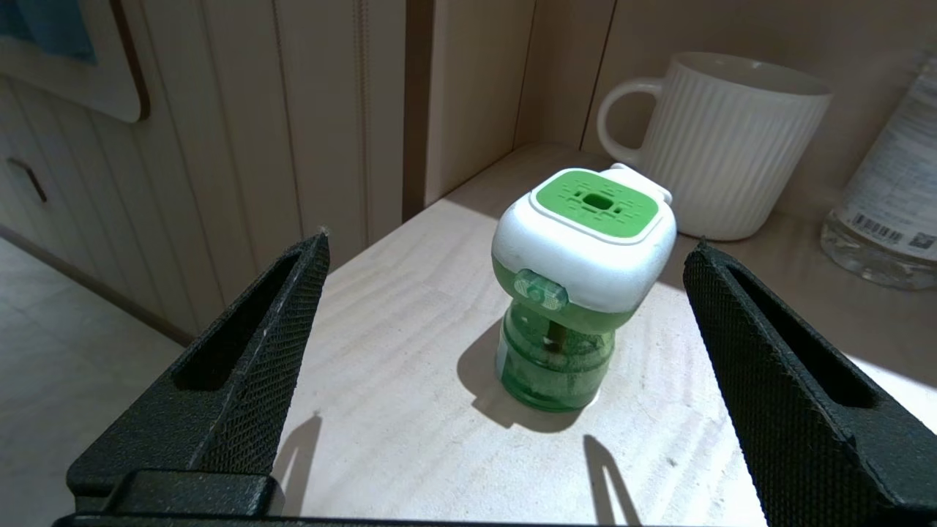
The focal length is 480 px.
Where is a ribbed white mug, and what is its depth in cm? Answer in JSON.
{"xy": [740, 108], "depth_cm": 25.9}
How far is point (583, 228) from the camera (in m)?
0.142
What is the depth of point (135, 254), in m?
1.048
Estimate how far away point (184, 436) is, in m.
0.068
